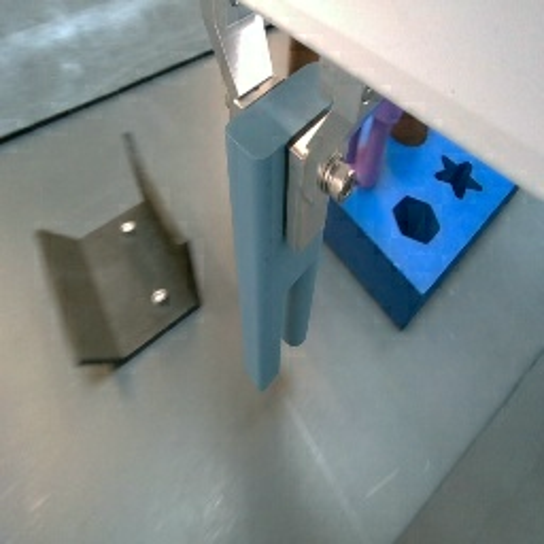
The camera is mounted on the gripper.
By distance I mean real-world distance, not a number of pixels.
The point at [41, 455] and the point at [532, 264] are 19 inches apart.
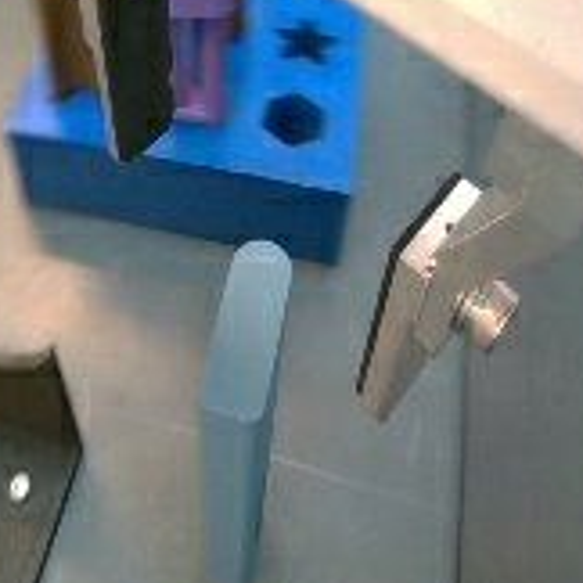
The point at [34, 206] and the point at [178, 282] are 5 inches apart.
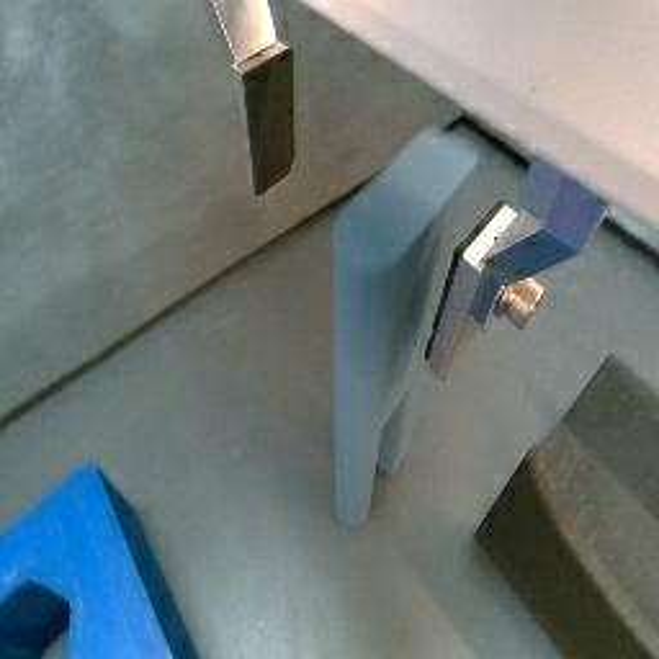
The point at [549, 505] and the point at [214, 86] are 11 inches apart.
